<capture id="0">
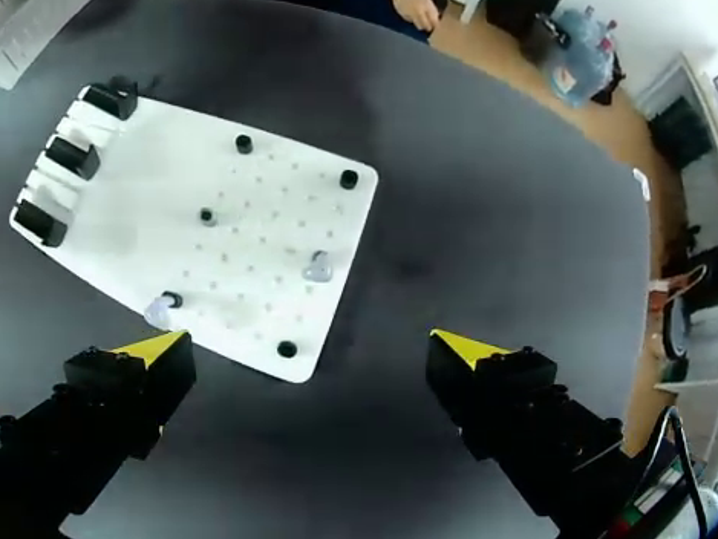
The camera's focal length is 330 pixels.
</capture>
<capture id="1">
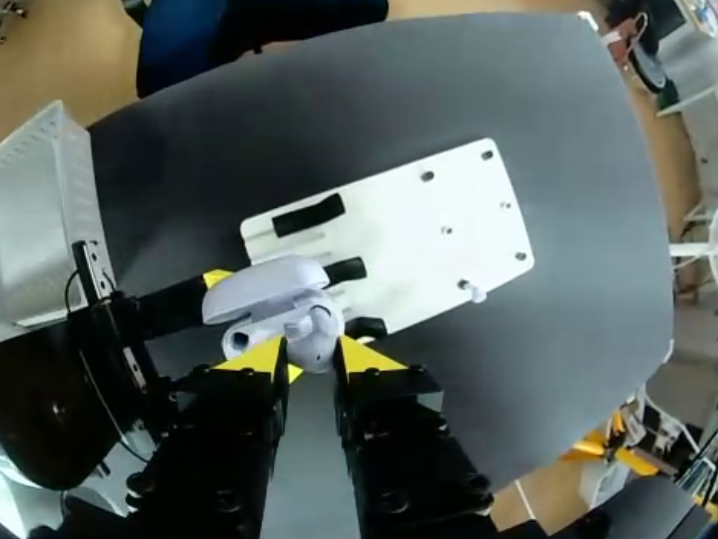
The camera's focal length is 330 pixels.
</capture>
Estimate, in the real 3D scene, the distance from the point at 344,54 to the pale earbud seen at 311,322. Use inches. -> 12.8
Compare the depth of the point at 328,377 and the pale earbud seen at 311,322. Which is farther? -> point at 328,377
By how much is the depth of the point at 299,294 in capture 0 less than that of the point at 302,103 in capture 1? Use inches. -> 4.2
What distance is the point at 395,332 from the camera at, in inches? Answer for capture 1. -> 13.4
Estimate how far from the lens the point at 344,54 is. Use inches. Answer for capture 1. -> 12.4
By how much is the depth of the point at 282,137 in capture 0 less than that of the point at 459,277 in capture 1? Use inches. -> 4.6
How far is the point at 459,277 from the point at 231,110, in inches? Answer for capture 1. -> 12.2
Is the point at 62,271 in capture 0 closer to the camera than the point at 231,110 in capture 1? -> yes
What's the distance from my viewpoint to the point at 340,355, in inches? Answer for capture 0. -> 8.3
